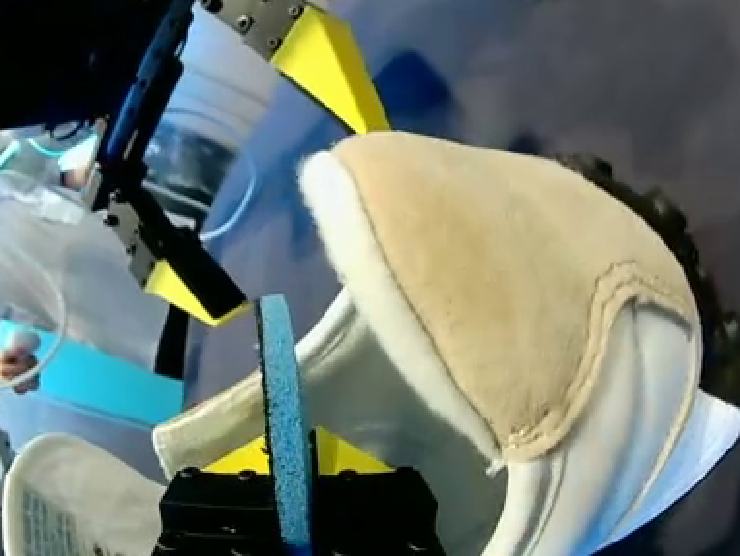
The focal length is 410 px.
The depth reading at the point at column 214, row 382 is 45.4 cm.
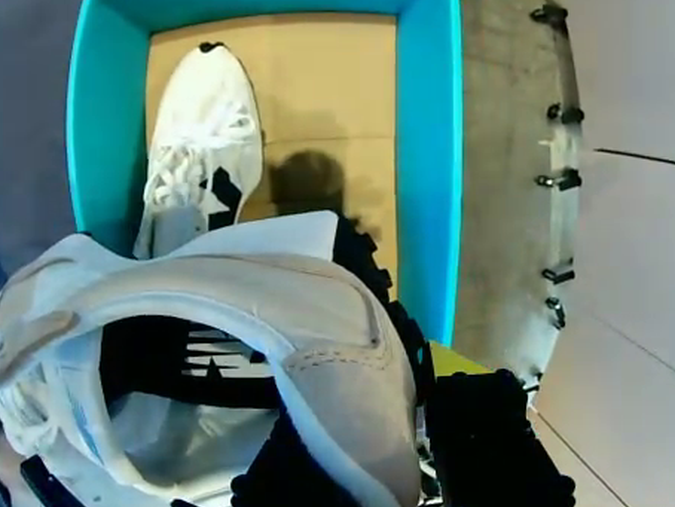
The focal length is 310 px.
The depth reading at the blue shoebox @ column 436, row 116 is 21.8 cm.
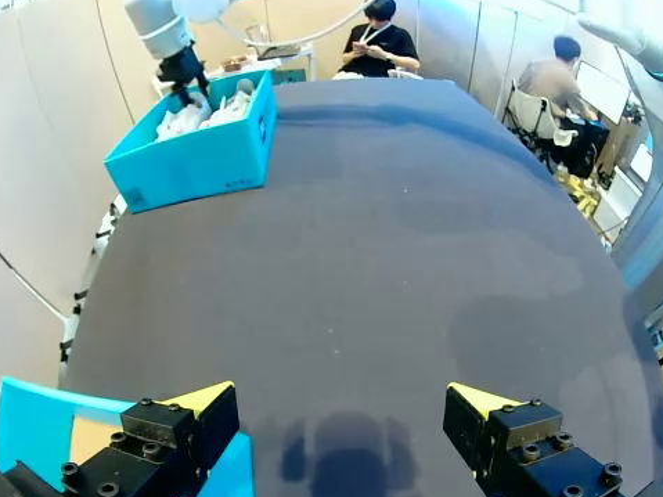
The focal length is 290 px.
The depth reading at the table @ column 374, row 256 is 39.8 cm.
